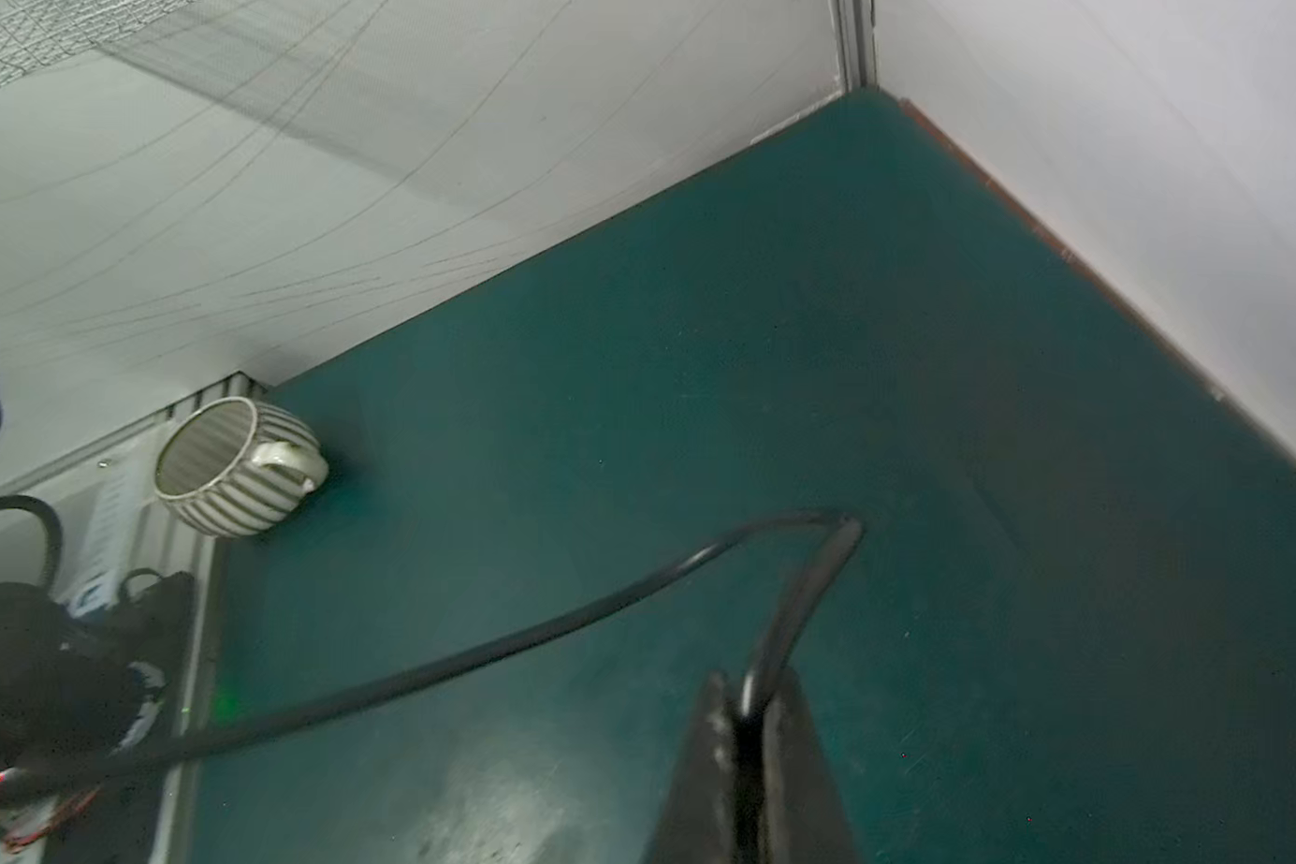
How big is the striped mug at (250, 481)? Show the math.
Physical span ~ 11.3 cm
Endpoints: (191, 417), (283, 517)
Span in the image = sqrt((283 - 191)**2 + (517 - 417)**2) = 136 px
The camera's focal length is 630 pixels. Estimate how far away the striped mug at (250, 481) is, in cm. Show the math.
Depth = focal length * physical span / span in the image = 630 * 11.3 / 136 = 52.3 cm
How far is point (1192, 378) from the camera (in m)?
0.449
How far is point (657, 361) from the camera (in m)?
0.562
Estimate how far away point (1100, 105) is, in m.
0.440
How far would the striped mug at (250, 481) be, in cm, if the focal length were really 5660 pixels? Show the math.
Depth = focal length * physical span / span in the image = 5660 * 11.3 / 136 = 470.3 cm
